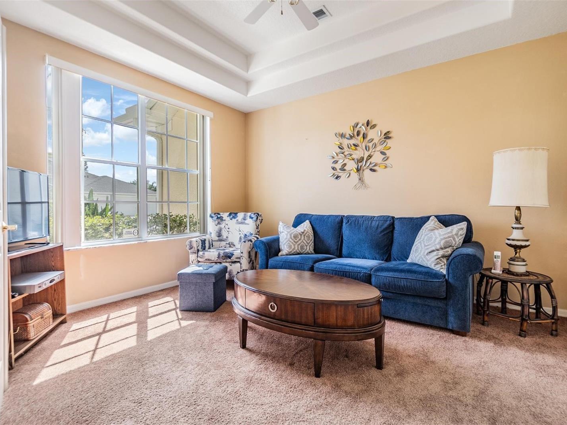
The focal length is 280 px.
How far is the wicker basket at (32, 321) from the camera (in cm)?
214.5
